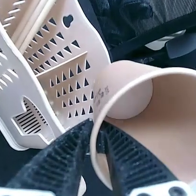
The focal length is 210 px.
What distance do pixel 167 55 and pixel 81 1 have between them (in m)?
0.473

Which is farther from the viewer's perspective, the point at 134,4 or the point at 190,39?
the point at 190,39

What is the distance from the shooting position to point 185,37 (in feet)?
2.542

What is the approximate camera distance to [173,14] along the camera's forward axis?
527mm

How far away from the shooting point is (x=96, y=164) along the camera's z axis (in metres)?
0.125

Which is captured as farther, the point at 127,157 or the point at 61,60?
the point at 61,60

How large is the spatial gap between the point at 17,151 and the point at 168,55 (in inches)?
23.35

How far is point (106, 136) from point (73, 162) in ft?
0.082

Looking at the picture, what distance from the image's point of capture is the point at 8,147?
0.922 feet

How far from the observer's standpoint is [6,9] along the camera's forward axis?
0.182 meters

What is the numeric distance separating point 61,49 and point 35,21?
4.3cm

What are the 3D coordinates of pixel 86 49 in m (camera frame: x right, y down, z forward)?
(-0.011, -0.046, 0.202)

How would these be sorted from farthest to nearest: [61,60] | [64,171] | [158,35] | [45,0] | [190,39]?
[190,39] > [158,35] > [61,60] > [45,0] > [64,171]

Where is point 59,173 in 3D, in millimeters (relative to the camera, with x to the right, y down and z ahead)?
(-16, 31, 91)

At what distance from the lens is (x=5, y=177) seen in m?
0.274

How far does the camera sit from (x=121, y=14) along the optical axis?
619 mm

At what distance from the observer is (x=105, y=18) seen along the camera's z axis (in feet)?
2.133
